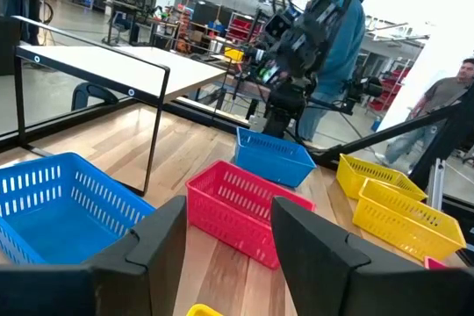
Q: How far should the end effector advance along its axis to be level with the blue basket at (275, 158), in cm?
A: 40.1cm.
Q: Where does the blue basket at (275, 158) sit, left or right, with respect to the gripper?
A: Right.
Q: Fingertips: closer than 20cm to the red basket at (230, 194)?
A: No.
